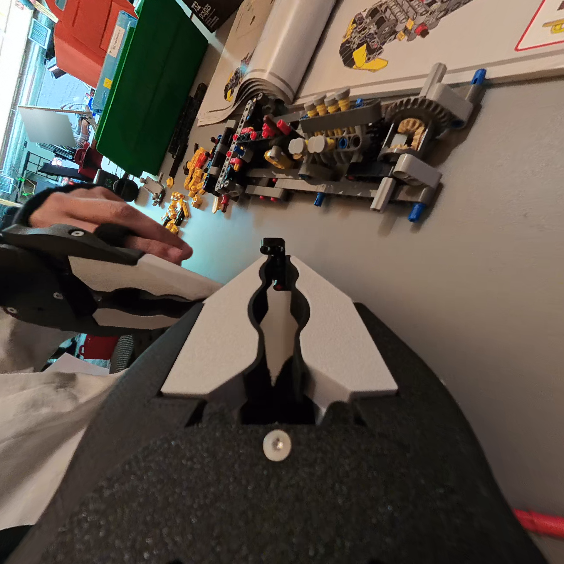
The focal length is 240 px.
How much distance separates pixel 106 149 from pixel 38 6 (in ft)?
21.198

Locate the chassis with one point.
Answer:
(351,152)

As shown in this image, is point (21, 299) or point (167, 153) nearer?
point (21, 299)

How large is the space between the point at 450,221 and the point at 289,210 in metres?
0.111

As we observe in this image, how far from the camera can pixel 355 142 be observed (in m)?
0.123

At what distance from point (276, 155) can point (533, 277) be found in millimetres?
159

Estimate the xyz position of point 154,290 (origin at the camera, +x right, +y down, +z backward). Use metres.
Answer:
(-0.090, 0.006, -0.166)

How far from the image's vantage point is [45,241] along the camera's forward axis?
5.61 inches

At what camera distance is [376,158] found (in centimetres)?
12.8

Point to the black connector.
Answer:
[276,259]

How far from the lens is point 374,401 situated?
6.2cm

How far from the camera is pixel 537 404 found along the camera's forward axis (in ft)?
0.265

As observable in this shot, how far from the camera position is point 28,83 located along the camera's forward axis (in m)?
4.041

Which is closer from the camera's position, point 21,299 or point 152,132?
point 21,299

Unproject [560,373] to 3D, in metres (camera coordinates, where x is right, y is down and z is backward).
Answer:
(0.092, 0.031, -0.079)

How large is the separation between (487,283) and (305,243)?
104 mm

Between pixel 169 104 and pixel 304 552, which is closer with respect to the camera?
pixel 304 552

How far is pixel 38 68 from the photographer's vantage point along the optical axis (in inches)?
158.45

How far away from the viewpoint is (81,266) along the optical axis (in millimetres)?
153
